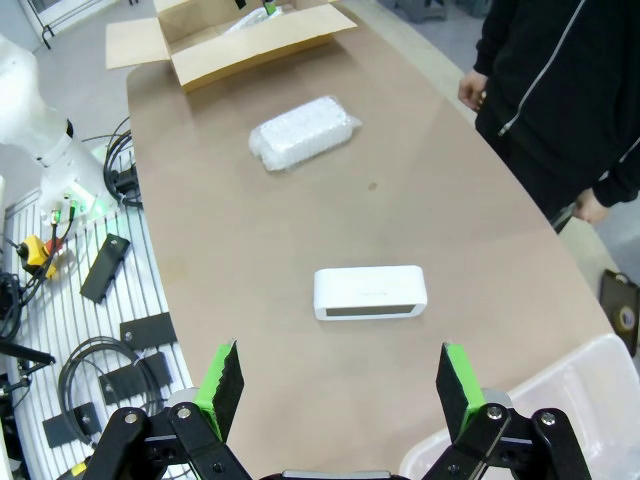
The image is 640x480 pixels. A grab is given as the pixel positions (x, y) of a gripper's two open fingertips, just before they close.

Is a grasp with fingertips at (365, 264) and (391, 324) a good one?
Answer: Yes

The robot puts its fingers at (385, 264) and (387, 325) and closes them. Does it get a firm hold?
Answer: Yes

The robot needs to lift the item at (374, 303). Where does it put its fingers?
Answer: [[367, 264], [376, 325]]

